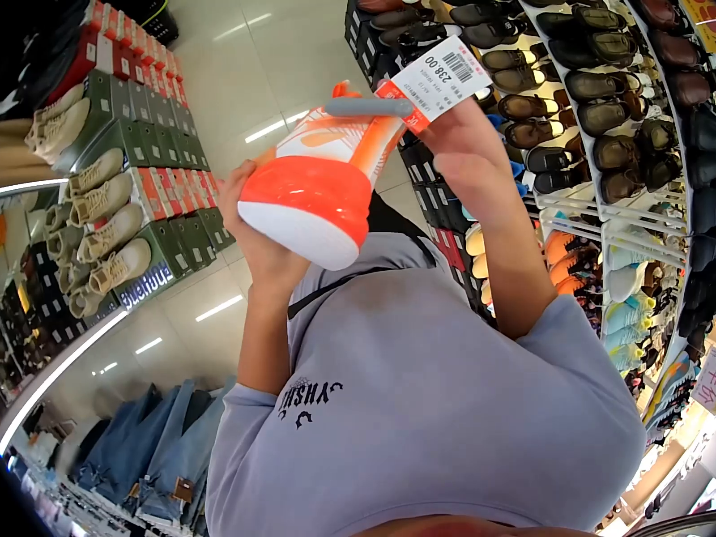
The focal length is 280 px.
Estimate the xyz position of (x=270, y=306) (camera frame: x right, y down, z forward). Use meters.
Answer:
(-0.093, 0.040, 0.281)

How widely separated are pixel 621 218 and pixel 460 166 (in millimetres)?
910

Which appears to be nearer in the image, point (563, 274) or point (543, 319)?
point (543, 319)

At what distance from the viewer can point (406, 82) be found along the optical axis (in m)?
0.159

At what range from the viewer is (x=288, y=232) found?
0.167 meters

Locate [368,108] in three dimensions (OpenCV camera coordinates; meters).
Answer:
(0.005, -0.106, 0.160)

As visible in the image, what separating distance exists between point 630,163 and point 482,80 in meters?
0.805

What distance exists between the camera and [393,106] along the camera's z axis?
0.521ft

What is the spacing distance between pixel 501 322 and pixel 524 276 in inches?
3.11

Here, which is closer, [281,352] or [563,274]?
[281,352]

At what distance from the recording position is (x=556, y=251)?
3.065 feet

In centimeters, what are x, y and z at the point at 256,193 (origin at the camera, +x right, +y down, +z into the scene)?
(-6.8, -4.9, 17.0)

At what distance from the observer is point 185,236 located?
848mm

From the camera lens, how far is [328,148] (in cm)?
16.8

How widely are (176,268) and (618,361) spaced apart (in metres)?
1.722

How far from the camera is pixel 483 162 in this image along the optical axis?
0.157m

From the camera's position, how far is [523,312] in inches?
11.11

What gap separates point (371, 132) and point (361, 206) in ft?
0.174

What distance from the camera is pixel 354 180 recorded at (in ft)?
0.560

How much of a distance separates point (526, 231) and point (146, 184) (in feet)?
3.294
